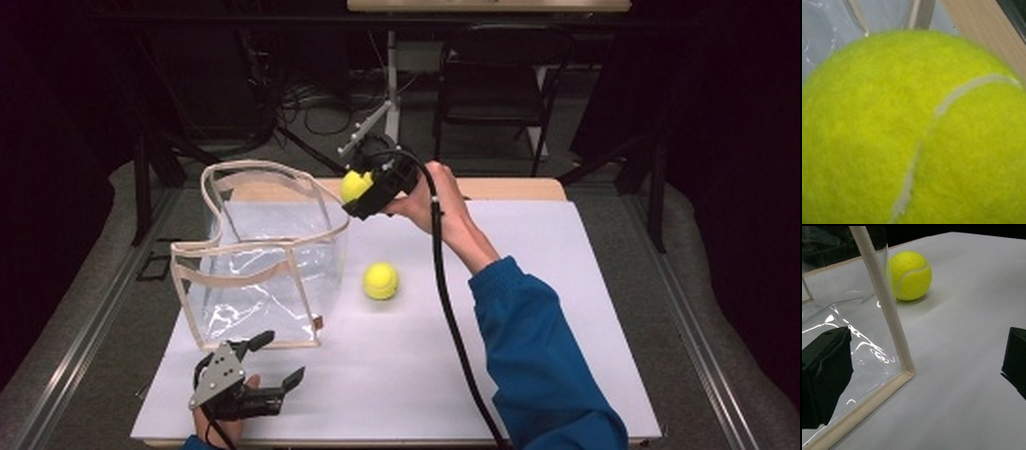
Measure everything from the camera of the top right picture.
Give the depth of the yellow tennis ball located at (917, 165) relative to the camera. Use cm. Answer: 6.0cm
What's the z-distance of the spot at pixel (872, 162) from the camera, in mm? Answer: 60mm
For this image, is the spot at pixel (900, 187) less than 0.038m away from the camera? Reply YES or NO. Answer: NO
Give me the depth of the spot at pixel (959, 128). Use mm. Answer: 63mm
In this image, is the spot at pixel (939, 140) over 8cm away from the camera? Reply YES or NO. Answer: NO
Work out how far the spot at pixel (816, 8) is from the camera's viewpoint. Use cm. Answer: 39.0cm
